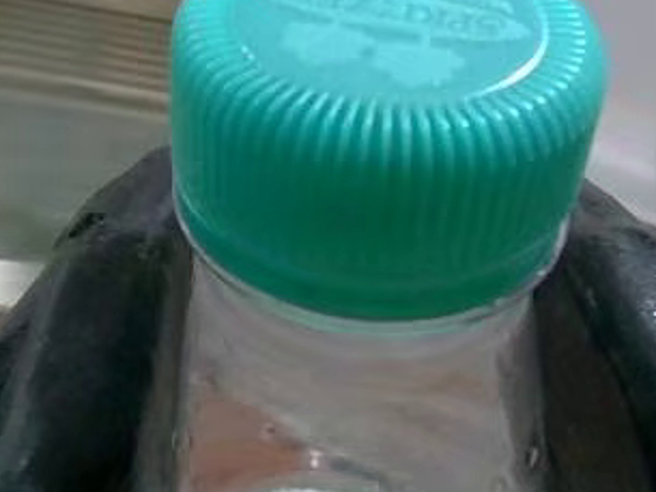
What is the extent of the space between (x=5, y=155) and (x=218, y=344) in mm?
953

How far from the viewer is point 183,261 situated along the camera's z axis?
72 millimetres

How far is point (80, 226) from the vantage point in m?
0.076

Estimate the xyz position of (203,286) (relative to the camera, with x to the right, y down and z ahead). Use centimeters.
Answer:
(-1.0, 0.3, 7.1)

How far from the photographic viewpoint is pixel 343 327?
0.217 feet

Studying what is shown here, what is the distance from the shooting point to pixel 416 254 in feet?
0.201

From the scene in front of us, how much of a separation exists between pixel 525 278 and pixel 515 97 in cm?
1.5

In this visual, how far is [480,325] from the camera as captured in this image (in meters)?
0.069

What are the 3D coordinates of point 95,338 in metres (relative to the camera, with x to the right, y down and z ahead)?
(-0.017, 0.007, 0.063)

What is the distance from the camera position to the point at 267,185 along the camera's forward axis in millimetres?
60

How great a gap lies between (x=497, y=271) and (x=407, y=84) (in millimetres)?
15

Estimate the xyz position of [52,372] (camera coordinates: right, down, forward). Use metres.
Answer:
(-0.019, 0.009, 0.061)

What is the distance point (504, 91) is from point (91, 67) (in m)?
0.965

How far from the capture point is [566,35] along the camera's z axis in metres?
0.067

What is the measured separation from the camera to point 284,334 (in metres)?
0.069

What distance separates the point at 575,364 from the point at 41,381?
0.134 feet

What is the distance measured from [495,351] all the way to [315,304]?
0.017 metres

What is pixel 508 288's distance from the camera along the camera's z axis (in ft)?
0.223
